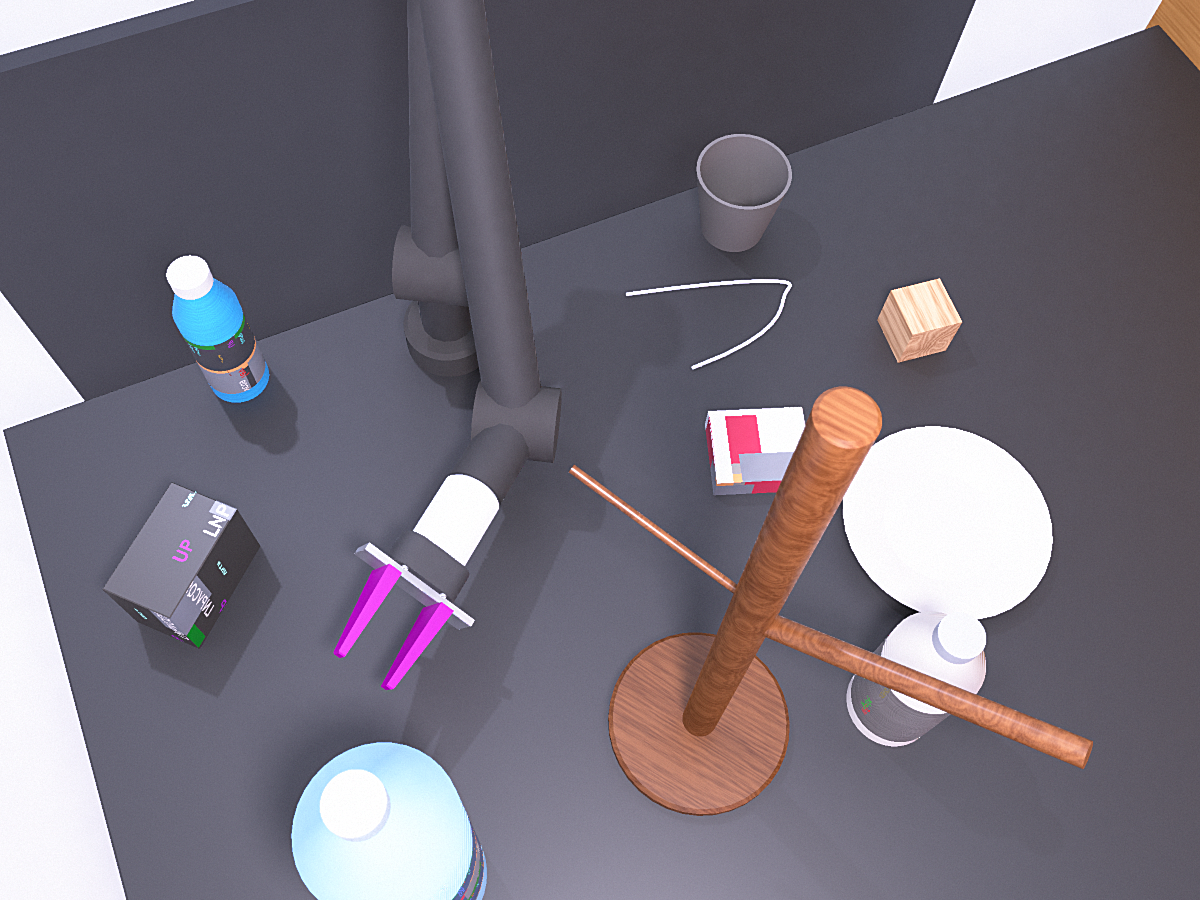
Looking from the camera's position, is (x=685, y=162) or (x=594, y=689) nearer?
(x=594, y=689)

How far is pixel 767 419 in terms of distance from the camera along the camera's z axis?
942mm

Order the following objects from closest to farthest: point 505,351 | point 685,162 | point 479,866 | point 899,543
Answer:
1. point 479,866
2. point 505,351
3. point 899,543
4. point 685,162

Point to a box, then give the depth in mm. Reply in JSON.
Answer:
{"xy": [183, 565], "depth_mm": 815}

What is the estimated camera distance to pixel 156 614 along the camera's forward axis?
806 mm

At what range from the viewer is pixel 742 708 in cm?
84.6

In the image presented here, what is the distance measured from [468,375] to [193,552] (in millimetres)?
277

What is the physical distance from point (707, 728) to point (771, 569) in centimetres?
32.2

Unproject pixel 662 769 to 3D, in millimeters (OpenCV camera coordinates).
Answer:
(45, 231, 825)

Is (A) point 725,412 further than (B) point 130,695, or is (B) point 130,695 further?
(A) point 725,412

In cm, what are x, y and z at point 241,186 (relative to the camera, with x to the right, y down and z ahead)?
(-37.5, -27.6, 119.5)

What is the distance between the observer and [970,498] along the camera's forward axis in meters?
0.940

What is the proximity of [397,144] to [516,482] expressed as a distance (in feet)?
1.625

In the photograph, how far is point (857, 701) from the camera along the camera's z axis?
83.6 cm

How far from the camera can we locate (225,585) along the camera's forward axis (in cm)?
86.7

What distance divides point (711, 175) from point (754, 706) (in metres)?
0.475

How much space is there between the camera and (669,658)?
861 millimetres

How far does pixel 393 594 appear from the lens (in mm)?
891
